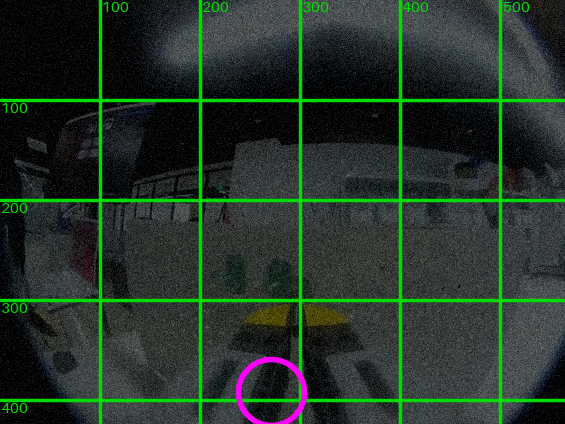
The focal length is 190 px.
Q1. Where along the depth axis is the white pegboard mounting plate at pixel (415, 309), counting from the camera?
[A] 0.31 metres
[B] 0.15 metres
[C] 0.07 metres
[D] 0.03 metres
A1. [B]

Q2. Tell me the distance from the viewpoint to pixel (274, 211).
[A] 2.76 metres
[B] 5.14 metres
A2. [A]

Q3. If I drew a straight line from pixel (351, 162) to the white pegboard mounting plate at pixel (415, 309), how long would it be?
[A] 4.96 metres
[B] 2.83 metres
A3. [B]

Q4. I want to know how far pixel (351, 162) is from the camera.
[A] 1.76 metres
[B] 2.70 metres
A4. [B]

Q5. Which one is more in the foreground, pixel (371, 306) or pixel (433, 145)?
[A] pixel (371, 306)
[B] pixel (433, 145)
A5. [A]

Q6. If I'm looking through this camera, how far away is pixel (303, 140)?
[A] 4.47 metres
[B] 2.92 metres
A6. [B]

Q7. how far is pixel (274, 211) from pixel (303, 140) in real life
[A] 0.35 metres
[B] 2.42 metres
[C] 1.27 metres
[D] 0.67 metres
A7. [C]

